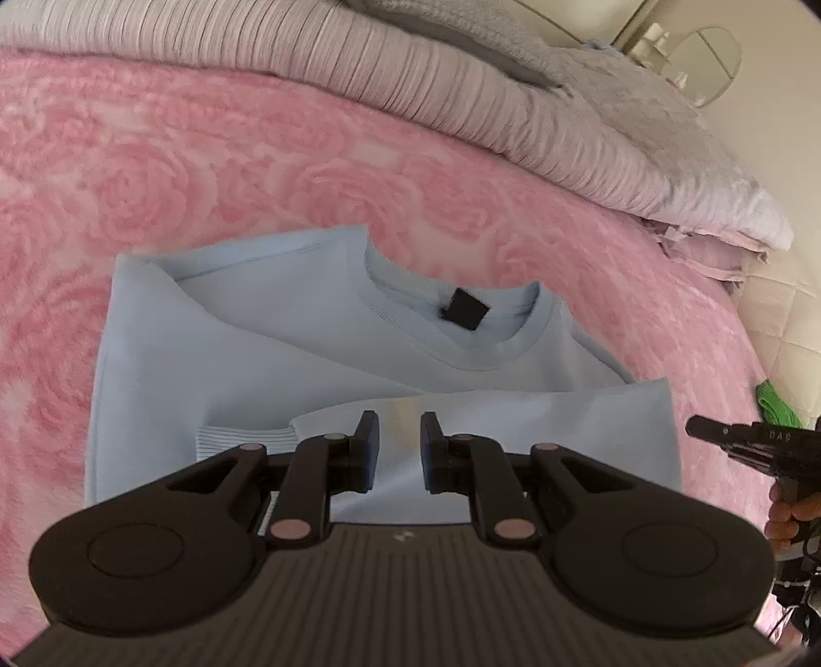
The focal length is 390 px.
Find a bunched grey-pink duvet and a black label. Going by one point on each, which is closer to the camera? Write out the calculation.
Bunched grey-pink duvet: at (462, 86), depth ≈ 40.1 cm
Black label: at (465, 308), depth ≈ 28.0 cm
Depths: 28.0 < 40.1
Closer: black label
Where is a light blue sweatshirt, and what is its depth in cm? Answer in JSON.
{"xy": [309, 359], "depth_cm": 20.2}
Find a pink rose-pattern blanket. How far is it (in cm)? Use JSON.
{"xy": [205, 170], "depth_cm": 25.2}
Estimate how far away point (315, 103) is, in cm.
35.9
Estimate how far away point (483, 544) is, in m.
0.058
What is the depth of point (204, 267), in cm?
21.0
